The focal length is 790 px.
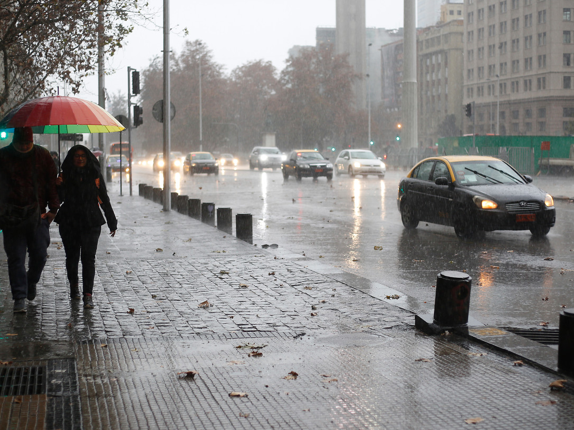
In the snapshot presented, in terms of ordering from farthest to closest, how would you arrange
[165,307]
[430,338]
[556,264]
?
[556,264]
[165,307]
[430,338]

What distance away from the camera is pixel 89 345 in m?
6.22

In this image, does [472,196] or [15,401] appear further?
[472,196]

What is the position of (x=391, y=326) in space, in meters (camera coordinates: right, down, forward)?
(0.92, 0.99, 7.02)

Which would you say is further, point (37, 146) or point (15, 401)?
point (37, 146)

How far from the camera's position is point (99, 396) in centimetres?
493

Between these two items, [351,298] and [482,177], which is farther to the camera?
[482,177]

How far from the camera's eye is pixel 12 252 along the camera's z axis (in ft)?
24.7

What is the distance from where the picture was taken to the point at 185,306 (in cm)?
784

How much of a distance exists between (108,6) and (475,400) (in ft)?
51.0

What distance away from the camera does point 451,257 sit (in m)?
11.9

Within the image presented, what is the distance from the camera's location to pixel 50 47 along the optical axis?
20.5 m

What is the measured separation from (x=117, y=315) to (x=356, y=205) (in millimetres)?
15906

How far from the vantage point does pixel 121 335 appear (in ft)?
21.7

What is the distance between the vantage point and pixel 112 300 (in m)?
8.15

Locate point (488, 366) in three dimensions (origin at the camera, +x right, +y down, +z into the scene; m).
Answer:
(1.45, 1.09, 5.70)

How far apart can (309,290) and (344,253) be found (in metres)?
3.75

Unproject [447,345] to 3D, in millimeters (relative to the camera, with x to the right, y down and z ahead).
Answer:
(1270, 1040, 6303)

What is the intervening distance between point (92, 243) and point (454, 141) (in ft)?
166

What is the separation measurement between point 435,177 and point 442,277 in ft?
28.9

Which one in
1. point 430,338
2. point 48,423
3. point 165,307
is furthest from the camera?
point 165,307

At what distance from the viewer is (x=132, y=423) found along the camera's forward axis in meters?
4.44

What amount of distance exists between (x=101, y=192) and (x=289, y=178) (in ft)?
116
